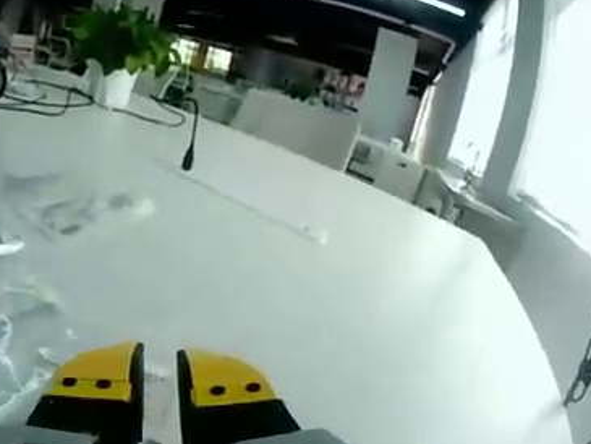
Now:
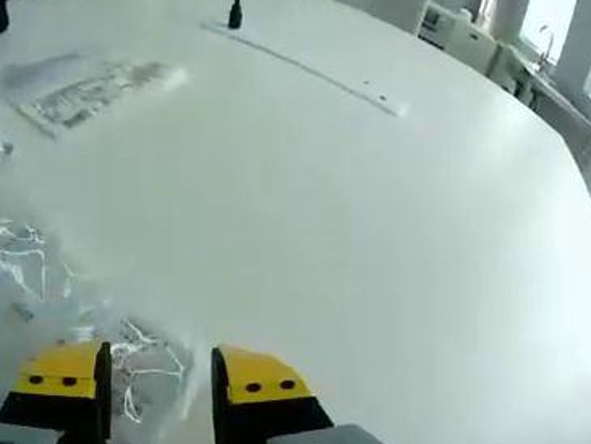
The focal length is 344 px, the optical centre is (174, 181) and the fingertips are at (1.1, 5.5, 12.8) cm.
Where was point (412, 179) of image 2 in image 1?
[332, 288]
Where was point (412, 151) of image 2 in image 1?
[332, 268]
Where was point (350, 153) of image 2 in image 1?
[281, 270]
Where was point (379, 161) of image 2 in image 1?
[305, 276]
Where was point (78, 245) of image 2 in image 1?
[77, 326]
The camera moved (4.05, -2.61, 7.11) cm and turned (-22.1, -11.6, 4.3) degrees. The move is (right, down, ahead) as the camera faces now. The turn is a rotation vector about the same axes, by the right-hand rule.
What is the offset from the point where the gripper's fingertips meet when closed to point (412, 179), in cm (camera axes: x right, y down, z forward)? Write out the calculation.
Match in image 1: (332, 288)
Lens distortion: too large to triangulate
Estimated depth ≈ 23.7 cm
Right of the camera ≈ 19.7 cm
Down from the camera ≈ -0.2 cm
From the fingertips = (right, down, depth) − fingertips = (19.7, -0.2, 23.7) − (1.1, 5.5, 12.8) = (18.6, -5.7, 10.9) cm
Between the fingers? no
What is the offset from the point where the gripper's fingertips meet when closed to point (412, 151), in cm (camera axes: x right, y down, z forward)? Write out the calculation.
Match in image 1: (332, 268)
Lens distortion: too large to triangulate
Estimated depth ≈ 26.7 cm
Right of the camera ≈ 22.3 cm
Down from the camera ≈ -2.8 cm
From the fingertips = (right, down, depth) − fingertips = (22.3, -2.8, 26.7) − (1.1, 5.5, 12.8) = (21.2, -8.3, 13.9) cm
Between the fingers? no
